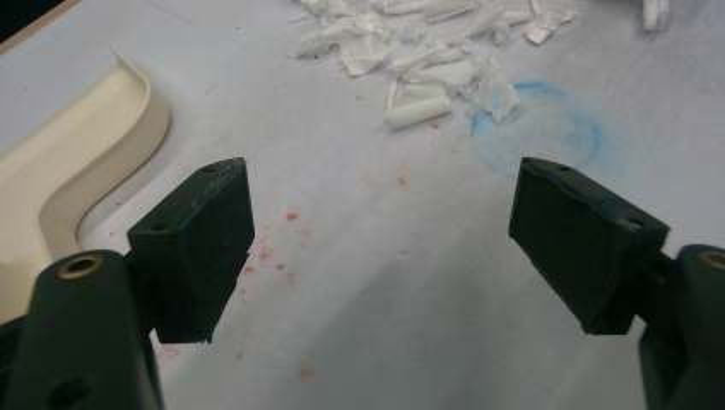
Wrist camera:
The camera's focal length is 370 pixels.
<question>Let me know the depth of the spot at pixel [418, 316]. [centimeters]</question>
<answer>11.7 centimeters</answer>
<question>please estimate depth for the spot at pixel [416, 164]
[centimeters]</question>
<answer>14.6 centimeters</answer>
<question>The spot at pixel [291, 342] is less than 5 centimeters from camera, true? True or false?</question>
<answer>false</answer>
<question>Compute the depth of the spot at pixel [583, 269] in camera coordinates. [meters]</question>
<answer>0.080 meters</answer>
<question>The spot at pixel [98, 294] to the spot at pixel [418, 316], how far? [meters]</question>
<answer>0.085 meters</answer>
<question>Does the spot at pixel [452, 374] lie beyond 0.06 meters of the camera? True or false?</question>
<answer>true</answer>
